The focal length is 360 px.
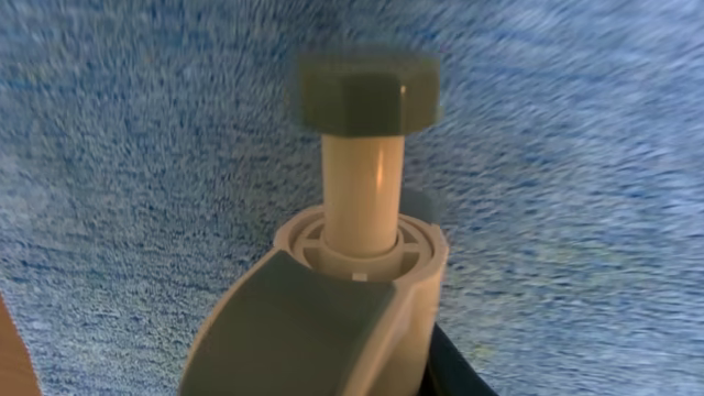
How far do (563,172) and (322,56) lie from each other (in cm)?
7.6

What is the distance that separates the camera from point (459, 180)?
10.7cm

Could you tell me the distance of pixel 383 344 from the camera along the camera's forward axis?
61mm

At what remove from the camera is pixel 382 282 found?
0.076 meters

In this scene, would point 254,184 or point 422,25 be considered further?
point 254,184

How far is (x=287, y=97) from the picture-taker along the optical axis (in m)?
0.103

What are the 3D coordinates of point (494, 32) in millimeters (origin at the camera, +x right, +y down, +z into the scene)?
(38, -43, 91)

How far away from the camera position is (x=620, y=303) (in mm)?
116

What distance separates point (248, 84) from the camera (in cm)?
10.3

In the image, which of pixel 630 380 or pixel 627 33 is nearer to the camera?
pixel 627 33

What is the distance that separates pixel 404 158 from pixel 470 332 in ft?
0.226

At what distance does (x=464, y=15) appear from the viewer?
0.090 meters

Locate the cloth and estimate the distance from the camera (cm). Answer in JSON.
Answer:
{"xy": [572, 165], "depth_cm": 10.1}

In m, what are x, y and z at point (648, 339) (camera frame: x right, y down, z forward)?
(0.103, 0.047, 0.119)

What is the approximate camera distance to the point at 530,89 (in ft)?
0.311

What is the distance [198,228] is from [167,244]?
0.015 metres

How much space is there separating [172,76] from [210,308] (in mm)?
85

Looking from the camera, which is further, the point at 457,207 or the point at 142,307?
the point at 142,307
